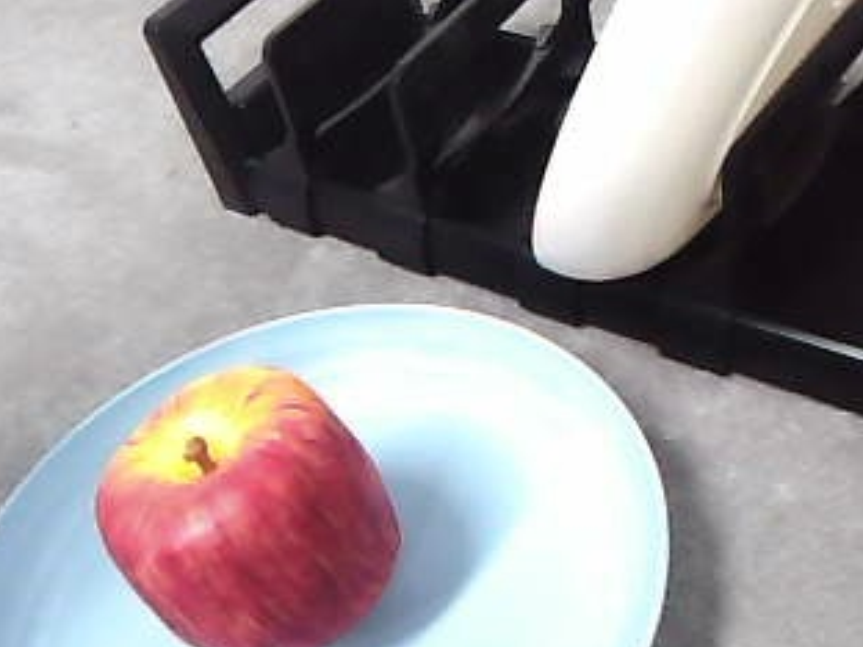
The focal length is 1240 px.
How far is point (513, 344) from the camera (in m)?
0.37
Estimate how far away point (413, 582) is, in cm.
34.8
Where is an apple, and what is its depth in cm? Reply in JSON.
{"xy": [244, 518], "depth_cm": 29.2}
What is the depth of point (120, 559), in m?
0.30
